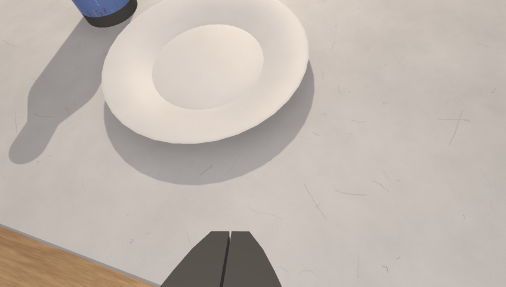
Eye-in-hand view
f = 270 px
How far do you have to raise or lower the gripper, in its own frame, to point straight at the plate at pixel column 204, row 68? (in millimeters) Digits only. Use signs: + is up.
+70
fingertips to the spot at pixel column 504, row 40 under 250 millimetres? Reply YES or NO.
NO.
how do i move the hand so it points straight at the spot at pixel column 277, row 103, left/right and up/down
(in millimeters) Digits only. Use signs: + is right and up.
(+30, +41)
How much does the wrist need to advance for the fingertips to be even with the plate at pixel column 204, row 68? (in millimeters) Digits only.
196
